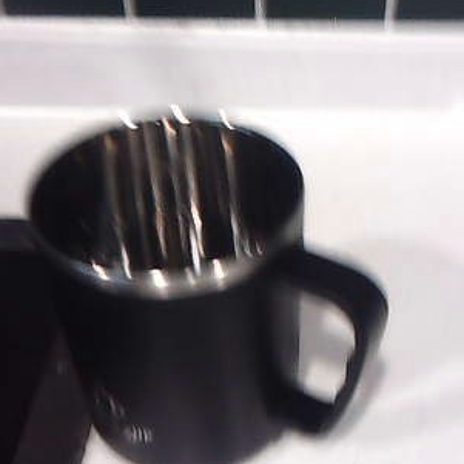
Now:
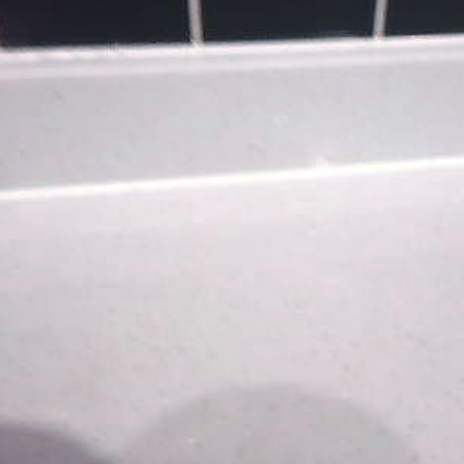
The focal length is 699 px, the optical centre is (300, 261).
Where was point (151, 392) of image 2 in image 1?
[346, 239]
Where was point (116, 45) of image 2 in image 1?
[336, 20]
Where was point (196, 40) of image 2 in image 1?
[389, 19]
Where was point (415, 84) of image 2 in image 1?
out of view
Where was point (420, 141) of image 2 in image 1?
out of view
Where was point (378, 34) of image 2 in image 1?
out of view
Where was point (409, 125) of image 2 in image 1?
out of view
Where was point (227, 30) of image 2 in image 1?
[411, 12]
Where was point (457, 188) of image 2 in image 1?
out of view
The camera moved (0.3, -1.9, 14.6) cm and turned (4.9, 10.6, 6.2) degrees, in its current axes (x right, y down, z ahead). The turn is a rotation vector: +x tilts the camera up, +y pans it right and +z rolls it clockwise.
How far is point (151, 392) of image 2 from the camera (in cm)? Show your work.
Same point in image 1: (346, 239)
Lens distortion: small
Without the rotation = (346, 239) rotated by (-4.9, -10.6, -6.2) degrees = (217, 301)
Shift in y = 301 - 392 = -91 px
Pixels from centre = 301 - 261 = 40 px
Depth = (focal length * move down - pixels from centre * move ahead) / shift = (699 * (-1.9) - 40 * 14.6) / (-91) = (-1328.1 - 584) / (-91) = -1912.1 / (-91) = 21.0 cm
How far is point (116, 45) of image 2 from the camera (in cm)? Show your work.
Same point in image 1: (336, 20)
Lens distortion: small
Without the rotation = (336, 20) rotated by (-4.9, -10.6, -6.2) degrees = (184, 87)
Shift in x = 184 - 116 = 68 px
Pixels from centre = 184 - 300 = -116 px
Depth = (focal length * move right - pixels from centre * move ahead) / shift = (699 * 0.3 - (-116) * 14.6) / 68 = (209.7 - (-1693.6)) / 68 = 1903.3 / 68 = 28.0 cm
